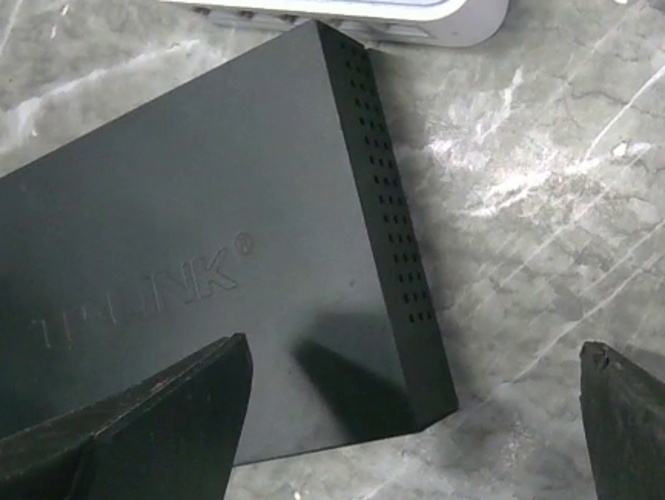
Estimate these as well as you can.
[request] What's the depth of the point at column 138, row 202 in this frame in mm?
[reply] Looking through the camera, the point at column 138, row 202 is about 191 mm away.
[request] What's the depth of the point at column 51, row 425 in this frame in mm?
[reply] Looking through the camera, the point at column 51, row 425 is about 103 mm away.
[request] What's the depth of the point at column 228, row 357 in this frame in mm?
[reply] Looking through the camera, the point at column 228, row 357 is about 139 mm away.
